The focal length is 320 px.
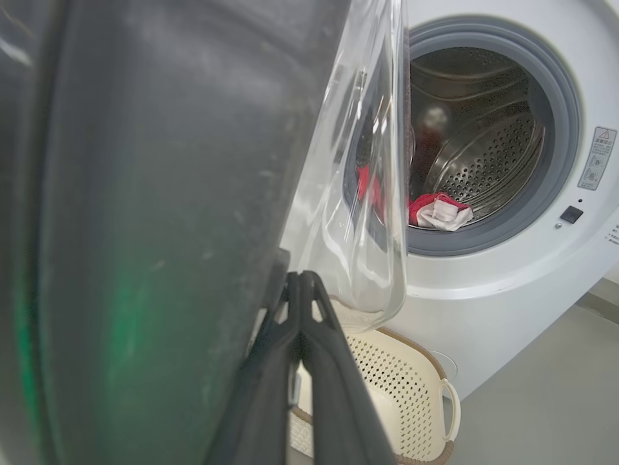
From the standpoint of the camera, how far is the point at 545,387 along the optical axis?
2.696 ft

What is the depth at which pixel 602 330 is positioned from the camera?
1.103 metres

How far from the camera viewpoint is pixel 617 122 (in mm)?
391

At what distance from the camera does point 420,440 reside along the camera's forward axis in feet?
1.853

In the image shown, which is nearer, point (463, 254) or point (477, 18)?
point (477, 18)

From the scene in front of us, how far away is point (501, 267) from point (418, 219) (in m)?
0.164

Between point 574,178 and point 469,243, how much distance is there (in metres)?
0.171

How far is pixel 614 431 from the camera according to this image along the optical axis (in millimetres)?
766

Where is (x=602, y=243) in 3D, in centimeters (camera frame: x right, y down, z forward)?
(42.5, 1.6, 45.1)

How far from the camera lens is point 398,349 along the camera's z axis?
64.4 centimetres

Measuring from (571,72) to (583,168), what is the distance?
13.4 cm

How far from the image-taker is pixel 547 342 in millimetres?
967

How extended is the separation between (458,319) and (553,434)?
0.433m

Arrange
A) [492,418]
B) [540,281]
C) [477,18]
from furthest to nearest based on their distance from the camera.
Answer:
[492,418] → [540,281] → [477,18]

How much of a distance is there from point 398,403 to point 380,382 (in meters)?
0.052

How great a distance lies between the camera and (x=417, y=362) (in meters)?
0.633

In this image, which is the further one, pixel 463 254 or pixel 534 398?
pixel 534 398

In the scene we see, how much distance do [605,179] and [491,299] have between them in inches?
9.65

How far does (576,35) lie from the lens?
0.357m

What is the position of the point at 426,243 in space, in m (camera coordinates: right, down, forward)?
(0.204, 0.020, 0.561)

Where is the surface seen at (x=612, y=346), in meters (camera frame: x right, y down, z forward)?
(1.029, 0.387, 1.049)

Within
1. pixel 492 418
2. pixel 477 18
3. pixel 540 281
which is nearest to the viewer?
pixel 477 18

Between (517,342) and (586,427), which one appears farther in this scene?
(586,427)
